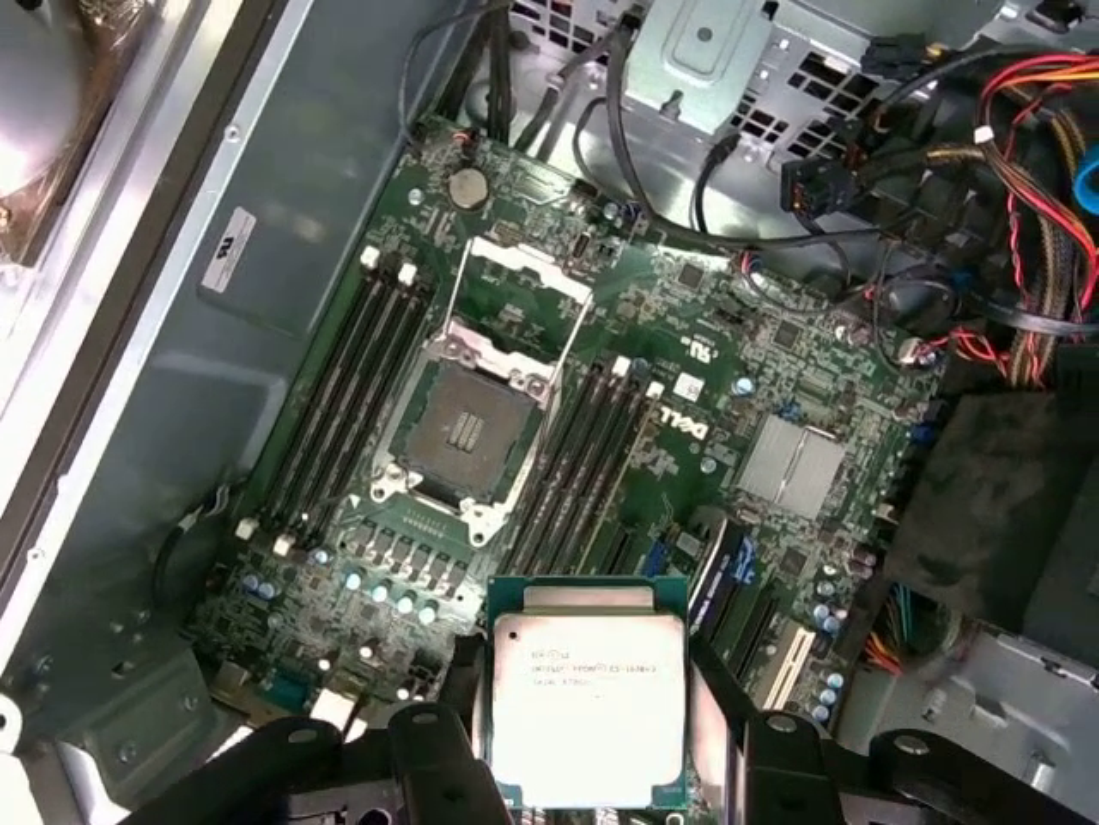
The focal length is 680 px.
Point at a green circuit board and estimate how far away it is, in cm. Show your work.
Position in the image: (739, 385)
Edge pixels: (291, 390), (819, 627)
Size in the image = sqrt((819 - 291)^2 + (627 - 390)^2) = 579 px
True size: about 29.8 cm
Depth = focal length * true size / size in the image = 680 * 29.8 / 579 = 35.0 cm
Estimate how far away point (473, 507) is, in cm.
34.7
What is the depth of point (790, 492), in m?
0.34
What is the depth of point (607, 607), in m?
0.15
